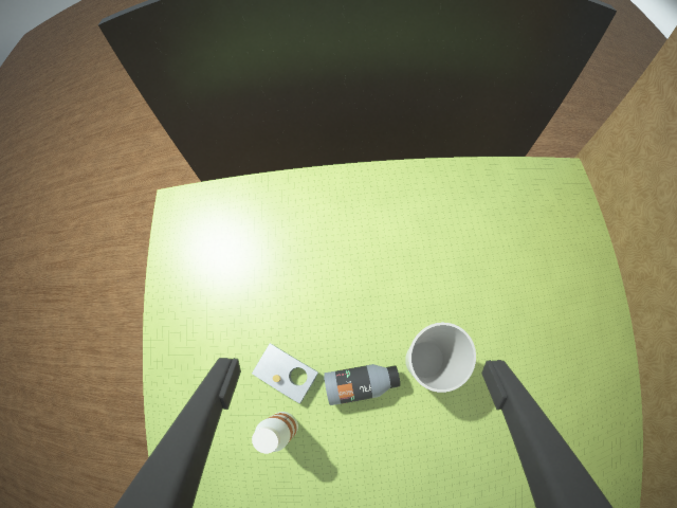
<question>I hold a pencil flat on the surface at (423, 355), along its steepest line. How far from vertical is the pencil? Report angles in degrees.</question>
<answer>90 degrees</answer>
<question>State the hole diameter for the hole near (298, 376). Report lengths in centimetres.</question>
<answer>2.6 cm</answer>
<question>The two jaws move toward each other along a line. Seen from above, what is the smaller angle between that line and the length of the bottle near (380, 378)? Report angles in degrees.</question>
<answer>11 degrees</answer>
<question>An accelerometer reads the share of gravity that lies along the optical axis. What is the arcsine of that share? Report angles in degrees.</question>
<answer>70 degrees</answer>
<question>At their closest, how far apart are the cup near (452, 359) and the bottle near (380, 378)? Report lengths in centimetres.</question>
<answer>1.4 cm</answer>
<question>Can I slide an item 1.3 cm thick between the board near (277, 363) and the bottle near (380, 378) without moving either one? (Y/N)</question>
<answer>N</answer>
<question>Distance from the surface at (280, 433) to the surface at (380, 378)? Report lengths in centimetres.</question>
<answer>14.3 cm</answer>
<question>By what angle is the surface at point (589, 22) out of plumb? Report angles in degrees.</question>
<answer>0 degrees</answer>
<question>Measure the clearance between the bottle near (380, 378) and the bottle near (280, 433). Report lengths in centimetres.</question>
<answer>5.5 cm</answer>
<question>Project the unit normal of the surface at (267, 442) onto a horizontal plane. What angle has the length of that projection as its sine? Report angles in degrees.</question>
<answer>0 degrees</answer>
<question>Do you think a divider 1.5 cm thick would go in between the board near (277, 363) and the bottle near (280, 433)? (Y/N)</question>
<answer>Y</answer>
